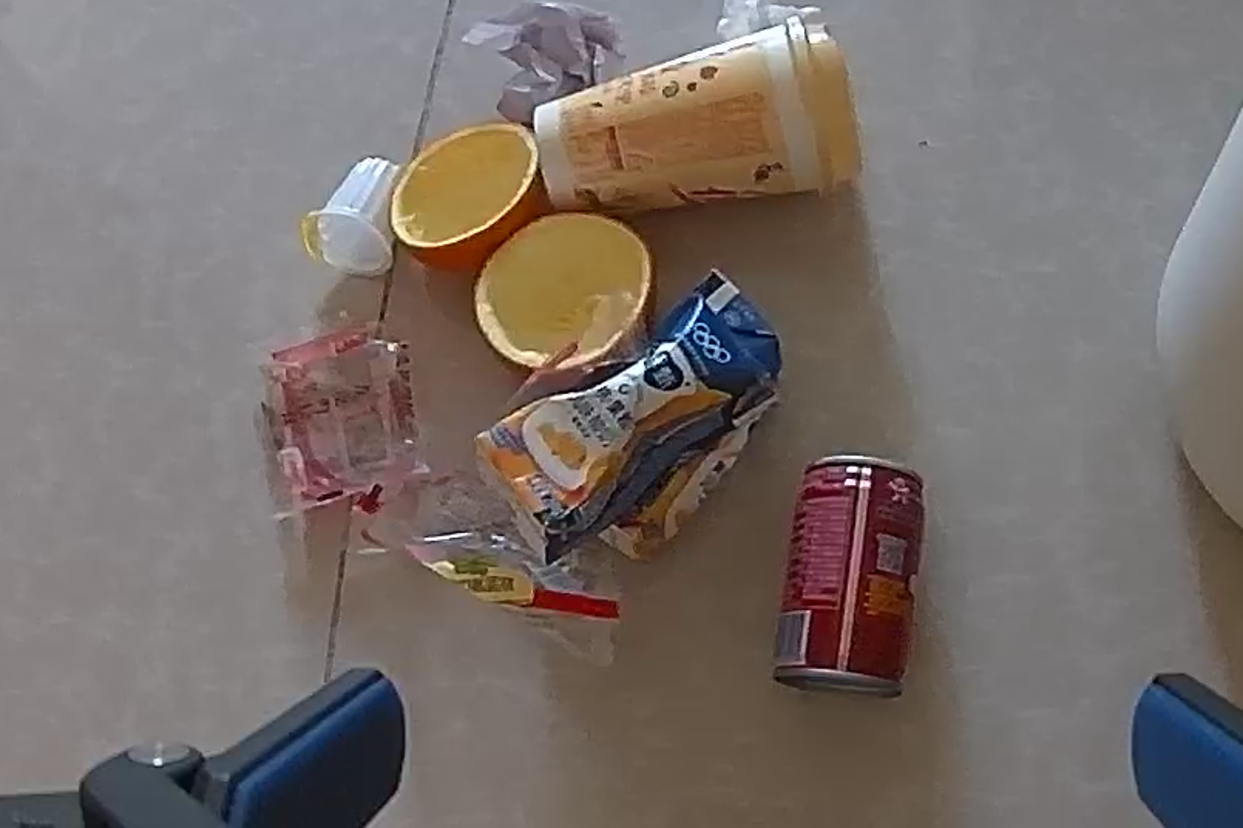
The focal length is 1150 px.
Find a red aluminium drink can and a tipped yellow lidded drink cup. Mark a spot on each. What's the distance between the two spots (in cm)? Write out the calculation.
Red aluminium drink can: at (850, 575), depth ≈ 42.6 cm
Tipped yellow lidded drink cup: at (707, 124), depth ≈ 47.8 cm
Offset across the image ≈ 19.2 cm
Depth offset = 47.8 - 42.6 = 5.2 cm
Distance = √(offset across the image² + depth offset²) = √(19.2² + 5.2²) = 19.9 cm
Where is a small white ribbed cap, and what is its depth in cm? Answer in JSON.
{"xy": [355, 217], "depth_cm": 49.0}
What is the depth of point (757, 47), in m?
0.479
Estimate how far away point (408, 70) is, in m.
0.563
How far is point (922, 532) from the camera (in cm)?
48.3
